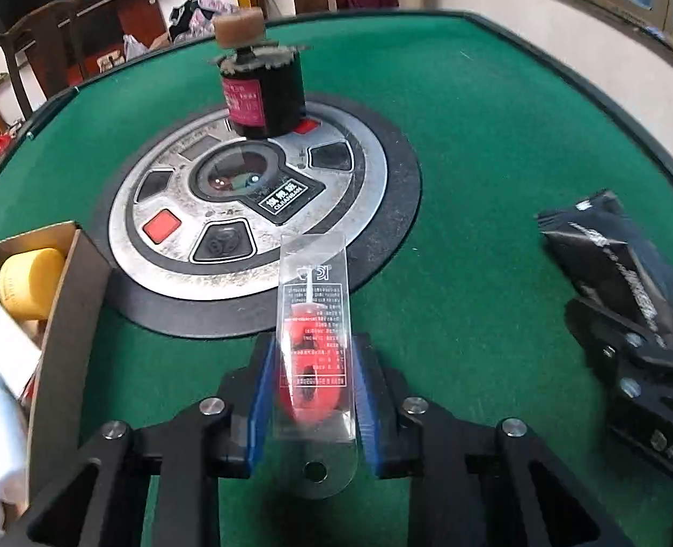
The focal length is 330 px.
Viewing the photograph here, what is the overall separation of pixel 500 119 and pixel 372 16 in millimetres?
376

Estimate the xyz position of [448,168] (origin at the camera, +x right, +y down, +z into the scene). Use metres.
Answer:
(0.074, -0.067, 0.198)

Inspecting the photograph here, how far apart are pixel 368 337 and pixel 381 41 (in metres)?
0.400

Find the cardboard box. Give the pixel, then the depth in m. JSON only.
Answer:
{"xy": [67, 325], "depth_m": 0.114}

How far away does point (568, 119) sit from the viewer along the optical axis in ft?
0.792

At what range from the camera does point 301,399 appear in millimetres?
110

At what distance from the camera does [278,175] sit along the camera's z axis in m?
0.198

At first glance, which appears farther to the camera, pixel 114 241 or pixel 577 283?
pixel 114 241

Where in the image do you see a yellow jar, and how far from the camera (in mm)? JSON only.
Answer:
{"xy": [29, 282], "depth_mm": 113}

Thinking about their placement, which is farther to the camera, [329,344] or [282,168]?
[282,168]

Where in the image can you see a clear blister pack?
(314,341)

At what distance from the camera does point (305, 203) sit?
182 mm

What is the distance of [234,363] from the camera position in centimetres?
13.4

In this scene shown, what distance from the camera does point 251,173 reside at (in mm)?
201

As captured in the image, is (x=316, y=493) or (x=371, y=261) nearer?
(x=316, y=493)

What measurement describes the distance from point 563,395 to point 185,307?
0.183 metres

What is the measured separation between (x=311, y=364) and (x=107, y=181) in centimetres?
22.8

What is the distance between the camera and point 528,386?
0.121 metres

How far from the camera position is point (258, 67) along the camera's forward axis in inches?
6.97

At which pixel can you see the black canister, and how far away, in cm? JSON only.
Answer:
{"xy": [266, 93], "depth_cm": 19.1}

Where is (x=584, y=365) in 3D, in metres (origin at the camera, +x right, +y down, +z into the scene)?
(0.120, 0.045, 0.122)
